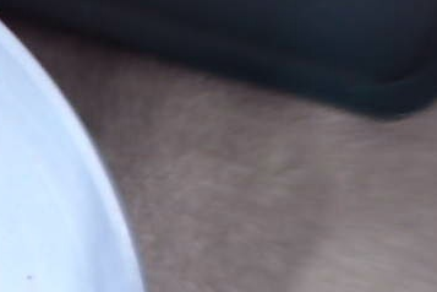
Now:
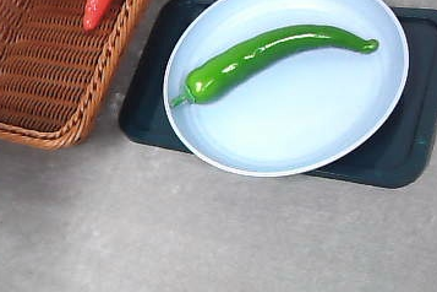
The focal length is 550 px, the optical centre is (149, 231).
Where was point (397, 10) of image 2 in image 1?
out of view
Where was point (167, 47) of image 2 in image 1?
out of view
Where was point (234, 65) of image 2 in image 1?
out of view
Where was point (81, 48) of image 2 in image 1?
out of view
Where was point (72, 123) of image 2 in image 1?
out of view
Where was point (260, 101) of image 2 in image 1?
out of view
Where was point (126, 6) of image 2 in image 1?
out of view
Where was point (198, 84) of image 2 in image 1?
out of view
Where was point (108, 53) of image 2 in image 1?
out of view
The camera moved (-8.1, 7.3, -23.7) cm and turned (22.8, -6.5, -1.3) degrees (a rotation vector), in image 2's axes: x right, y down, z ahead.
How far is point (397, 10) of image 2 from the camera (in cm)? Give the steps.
Same point in image 1: out of view, so can't triangulate
Estimated depth ≈ 46.9 cm
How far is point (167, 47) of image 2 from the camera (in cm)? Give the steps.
Same point in image 1: out of view, so can't triangulate
Estimated depth ≈ 53.3 cm
